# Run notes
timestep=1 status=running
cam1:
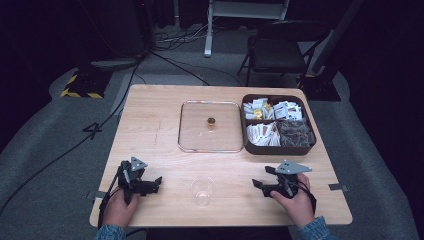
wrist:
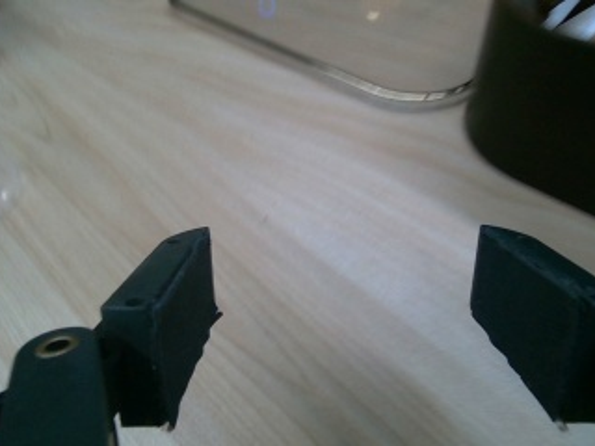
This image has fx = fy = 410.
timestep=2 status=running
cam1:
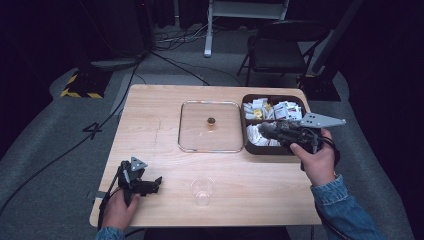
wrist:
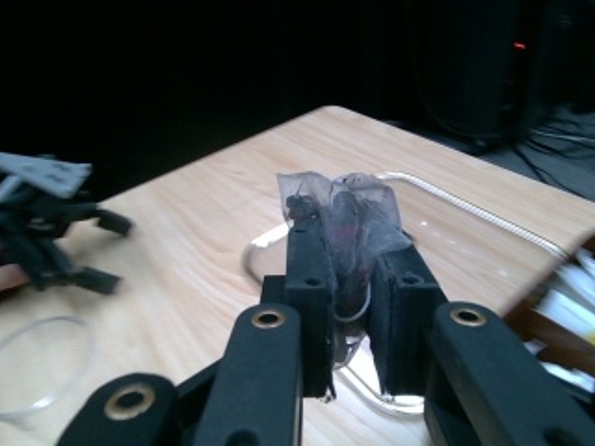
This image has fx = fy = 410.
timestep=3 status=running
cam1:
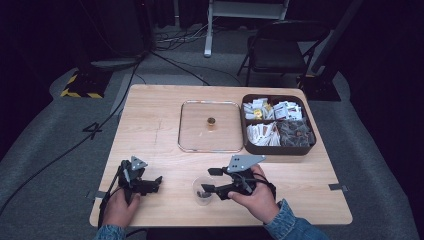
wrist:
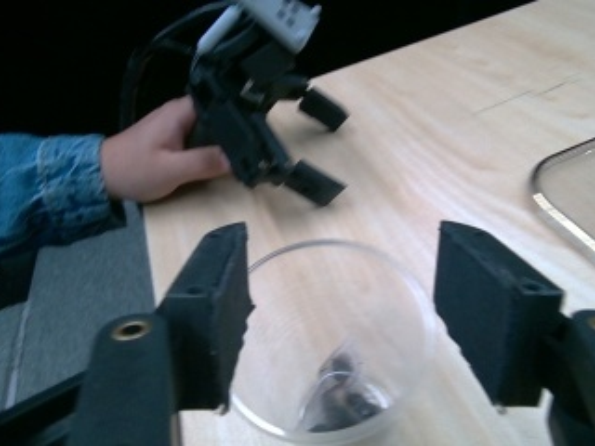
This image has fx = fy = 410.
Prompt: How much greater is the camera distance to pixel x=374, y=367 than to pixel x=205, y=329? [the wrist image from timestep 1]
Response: 0.037 metres

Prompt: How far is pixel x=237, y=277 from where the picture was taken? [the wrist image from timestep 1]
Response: 0.155 metres

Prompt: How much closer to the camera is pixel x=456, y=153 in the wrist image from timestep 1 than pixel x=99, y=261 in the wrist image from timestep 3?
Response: 1.102 metres

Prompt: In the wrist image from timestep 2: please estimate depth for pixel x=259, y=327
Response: 0.067 metres

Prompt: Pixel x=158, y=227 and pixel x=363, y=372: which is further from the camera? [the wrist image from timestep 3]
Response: pixel x=158, y=227

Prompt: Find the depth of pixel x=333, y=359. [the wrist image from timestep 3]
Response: 0.212 metres

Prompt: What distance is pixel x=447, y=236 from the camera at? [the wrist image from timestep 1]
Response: 0.154 metres

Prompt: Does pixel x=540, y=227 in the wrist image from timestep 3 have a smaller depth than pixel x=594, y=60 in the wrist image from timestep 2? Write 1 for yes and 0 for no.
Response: 1

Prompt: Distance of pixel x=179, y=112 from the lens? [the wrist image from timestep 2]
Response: 1.066 metres

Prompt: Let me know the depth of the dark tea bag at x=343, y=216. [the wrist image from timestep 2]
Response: 0.108 metres

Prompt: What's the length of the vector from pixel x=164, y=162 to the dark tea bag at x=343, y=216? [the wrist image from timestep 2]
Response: 1.047 metres

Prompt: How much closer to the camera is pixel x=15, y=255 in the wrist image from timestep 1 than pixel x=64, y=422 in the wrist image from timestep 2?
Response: 0.141 metres

